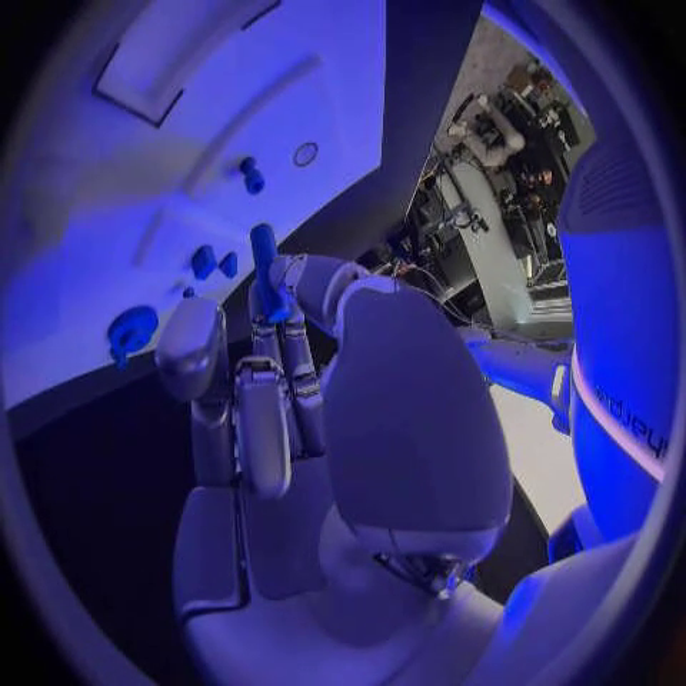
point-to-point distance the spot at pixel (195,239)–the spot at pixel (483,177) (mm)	3113
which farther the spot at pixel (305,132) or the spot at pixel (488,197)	spot at pixel (488,197)
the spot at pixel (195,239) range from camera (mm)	132
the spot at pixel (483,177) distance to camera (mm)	1777
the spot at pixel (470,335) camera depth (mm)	411
